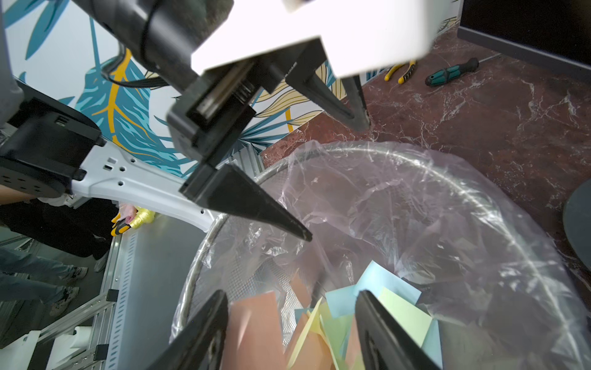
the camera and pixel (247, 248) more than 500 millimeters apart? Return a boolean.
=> false
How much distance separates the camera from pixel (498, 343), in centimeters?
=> approx. 11.3 centimeters
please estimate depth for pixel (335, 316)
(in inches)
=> approx. 10.7 inches
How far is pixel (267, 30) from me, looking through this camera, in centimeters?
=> approx. 6.3 centimeters
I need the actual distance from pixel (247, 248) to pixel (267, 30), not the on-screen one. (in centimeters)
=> approx. 19.6 centimeters
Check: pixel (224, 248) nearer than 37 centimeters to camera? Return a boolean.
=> true
